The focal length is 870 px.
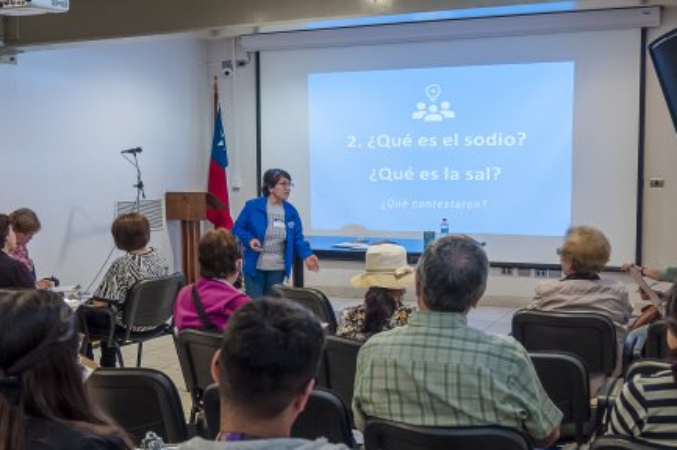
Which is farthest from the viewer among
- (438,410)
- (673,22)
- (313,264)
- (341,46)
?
(341,46)

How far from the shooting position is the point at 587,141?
8.54 meters

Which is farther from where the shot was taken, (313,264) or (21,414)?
(313,264)

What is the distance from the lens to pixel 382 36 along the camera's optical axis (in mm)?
9366

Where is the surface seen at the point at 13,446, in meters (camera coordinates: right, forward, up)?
(-0.66, 1.77, -0.45)

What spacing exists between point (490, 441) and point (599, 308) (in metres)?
1.93

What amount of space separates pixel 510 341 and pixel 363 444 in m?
0.60

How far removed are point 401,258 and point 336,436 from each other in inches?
58.3

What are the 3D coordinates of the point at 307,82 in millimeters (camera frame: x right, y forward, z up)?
(-347, 9854, 1603)

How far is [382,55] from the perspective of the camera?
30.9 ft

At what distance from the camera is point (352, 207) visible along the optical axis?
9711mm

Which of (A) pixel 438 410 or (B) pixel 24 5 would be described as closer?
(A) pixel 438 410

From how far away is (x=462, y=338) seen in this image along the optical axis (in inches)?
98.0

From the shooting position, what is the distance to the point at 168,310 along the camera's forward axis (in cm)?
573

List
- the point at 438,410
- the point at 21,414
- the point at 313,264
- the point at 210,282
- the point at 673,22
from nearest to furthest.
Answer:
the point at 21,414 → the point at 438,410 → the point at 210,282 → the point at 313,264 → the point at 673,22

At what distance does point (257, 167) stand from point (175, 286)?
15.4ft

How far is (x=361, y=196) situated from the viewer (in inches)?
379

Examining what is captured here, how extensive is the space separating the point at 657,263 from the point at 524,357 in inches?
252

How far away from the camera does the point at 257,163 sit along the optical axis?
10230 mm

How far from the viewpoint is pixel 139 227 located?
5.38 meters

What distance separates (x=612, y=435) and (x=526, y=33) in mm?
6988

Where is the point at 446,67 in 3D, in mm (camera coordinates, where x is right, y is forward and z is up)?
(1126, 9086, 1632)

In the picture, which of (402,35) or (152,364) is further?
(402,35)
